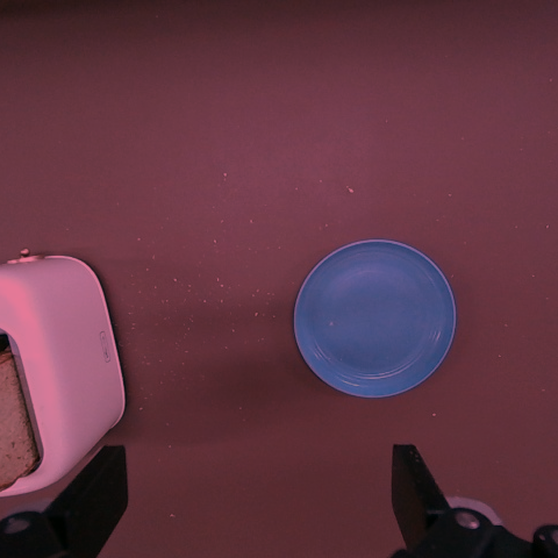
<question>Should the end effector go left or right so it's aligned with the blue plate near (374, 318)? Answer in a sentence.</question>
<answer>With the gripper as reference, the blue plate near (374, 318) sits to the right.</answer>
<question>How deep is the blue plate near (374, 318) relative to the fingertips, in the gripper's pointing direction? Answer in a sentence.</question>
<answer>In the gripper's forward direction, the gap from the tips to the blue plate near (374, 318) measures 40.3 centimetres.</answer>
